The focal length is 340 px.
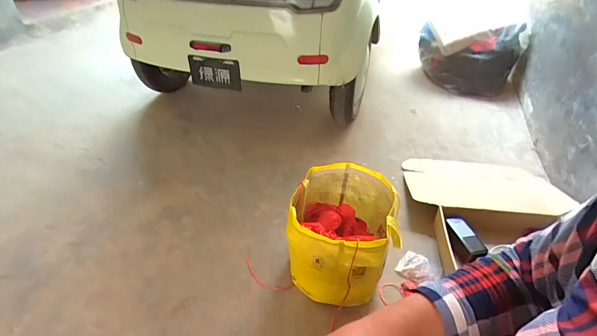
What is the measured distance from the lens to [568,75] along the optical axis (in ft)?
3.691

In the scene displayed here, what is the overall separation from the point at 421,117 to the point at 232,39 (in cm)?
83.8

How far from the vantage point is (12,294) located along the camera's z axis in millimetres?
804

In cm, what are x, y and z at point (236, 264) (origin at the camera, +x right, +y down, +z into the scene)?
(-16.3, 25.5, 88.6)

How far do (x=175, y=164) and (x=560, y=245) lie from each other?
3.567 ft

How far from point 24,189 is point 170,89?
0.710 metres

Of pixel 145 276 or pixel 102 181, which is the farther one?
pixel 102 181

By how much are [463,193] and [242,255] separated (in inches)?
30.31

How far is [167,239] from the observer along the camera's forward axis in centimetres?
94.1

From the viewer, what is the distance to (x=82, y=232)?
96.4 centimetres

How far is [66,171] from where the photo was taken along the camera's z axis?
1.182m

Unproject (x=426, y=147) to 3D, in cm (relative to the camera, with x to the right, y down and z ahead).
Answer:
(48.1, -7.9, 126.5)

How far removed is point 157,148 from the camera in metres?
1.263

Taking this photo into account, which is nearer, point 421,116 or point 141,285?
point 141,285

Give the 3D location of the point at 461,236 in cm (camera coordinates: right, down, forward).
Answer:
(44.2, 18.5, 91.0)

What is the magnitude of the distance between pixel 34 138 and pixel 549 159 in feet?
6.458

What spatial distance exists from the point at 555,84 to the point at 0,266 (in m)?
1.835

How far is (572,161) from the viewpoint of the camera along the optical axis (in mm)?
1009

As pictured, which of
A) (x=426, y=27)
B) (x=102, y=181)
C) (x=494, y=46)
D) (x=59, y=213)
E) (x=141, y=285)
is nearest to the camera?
(x=141, y=285)

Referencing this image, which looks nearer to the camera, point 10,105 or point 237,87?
point 237,87

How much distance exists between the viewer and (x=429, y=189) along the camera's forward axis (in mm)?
1160

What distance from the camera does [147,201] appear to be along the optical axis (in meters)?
1.068

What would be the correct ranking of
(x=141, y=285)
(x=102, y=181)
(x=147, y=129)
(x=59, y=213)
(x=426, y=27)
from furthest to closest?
1. (x=426, y=27)
2. (x=147, y=129)
3. (x=102, y=181)
4. (x=59, y=213)
5. (x=141, y=285)
